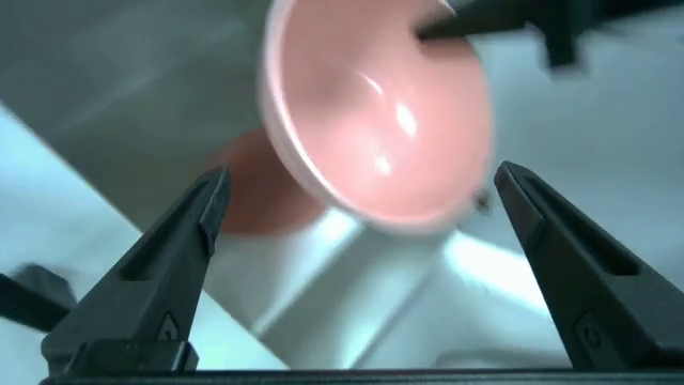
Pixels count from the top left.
Operator: Please determine whether the surface at 319,360 is closer to the camera than the surface at 588,230.
Robot: no
Operator: Can you tell if the surface at 663,212 is more than 900 millimeters away from the camera?
Robot: no
Operator: Between the surface at 499,232 and the surface at 213,128, which is further from where the shot was taken?
Robot: the surface at 499,232
Operator: how far the surface at 588,230 from the surface at 499,232
Robot: 491 millimeters
Operator: How far into the scene is the surface at 212,112, counting from the camera?
Robot: 472 millimeters
